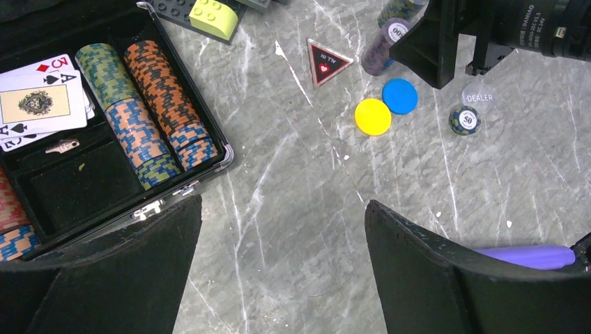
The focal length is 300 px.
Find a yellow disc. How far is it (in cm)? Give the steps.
Location: (372, 111)
Endpoints: (373, 99), (373, 135)
Span in pixels = 135 - 99 = 36 px
Actual span ≈ 4.8 cm
Depth = focal length × actual span / span in pixels = 300 × 4.8 / 36 = 40.0 cm
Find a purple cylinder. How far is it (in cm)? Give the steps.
Location: (376, 62)
Endpoints: (370, 73), (398, 18)
Span in pixels = √((398 - 370)² + (73 - 18)²) = 62 px
Actual span ≈ 7.2 cm
Depth = focal length × actual span / span in pixels = 300 × 7.2 / 62 = 34.8 cm
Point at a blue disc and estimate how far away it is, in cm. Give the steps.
Location: (398, 93)
Endpoints: (389, 81), (411, 111)
Span in pixels = √((411 - 389)² + (111 - 81)²) = 37 px
Actual span ≈ 4.9 cm
Depth = focal length × actual span / span in pixels = 300 × 4.9 / 37 = 39.7 cm
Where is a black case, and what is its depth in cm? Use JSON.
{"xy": [79, 200], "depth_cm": 31.2}
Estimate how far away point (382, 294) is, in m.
0.118
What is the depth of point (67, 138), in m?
0.316
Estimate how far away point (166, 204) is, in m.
0.317
